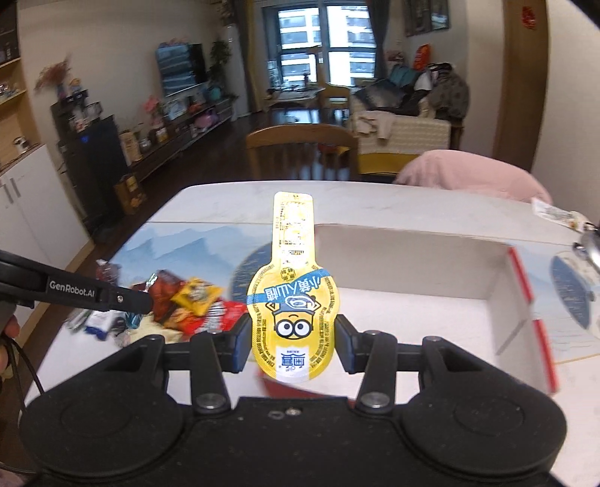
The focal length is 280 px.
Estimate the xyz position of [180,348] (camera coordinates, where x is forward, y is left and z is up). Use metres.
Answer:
(0.090, 0.040, -0.033)

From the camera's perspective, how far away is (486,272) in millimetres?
324

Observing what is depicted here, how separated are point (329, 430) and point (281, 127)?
3.519 feet

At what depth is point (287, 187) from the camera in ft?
2.17

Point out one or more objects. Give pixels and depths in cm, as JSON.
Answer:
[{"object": "flat yellow cartoon snack pack", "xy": [293, 300], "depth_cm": 13.9}, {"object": "open red box", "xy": [405, 259], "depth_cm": 35.1}]

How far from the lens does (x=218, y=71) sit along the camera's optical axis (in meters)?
3.61

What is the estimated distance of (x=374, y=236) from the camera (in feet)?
1.12

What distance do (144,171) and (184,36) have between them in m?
2.32

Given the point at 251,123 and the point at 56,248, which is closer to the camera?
the point at 56,248

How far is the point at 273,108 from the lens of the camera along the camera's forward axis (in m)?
3.22

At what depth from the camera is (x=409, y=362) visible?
87mm

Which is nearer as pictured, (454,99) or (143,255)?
(143,255)

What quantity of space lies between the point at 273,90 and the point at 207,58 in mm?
1382

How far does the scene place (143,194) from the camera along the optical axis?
223.9 cm

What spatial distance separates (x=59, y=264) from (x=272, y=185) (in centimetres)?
188.5

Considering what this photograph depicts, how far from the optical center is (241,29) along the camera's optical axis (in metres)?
3.44

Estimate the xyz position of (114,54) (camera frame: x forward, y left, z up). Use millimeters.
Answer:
(1847, 1859, 2075)

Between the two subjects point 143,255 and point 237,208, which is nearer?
point 143,255
